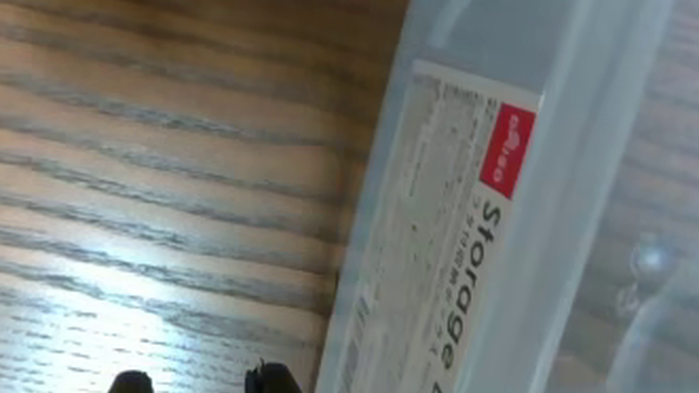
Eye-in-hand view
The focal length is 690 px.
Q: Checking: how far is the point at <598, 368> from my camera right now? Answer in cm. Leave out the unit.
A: 21.8
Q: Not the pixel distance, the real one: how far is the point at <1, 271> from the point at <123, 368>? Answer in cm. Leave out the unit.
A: 4.1
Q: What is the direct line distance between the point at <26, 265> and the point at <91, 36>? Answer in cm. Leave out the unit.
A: 6.0
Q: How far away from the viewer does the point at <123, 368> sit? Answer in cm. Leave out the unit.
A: 17.9
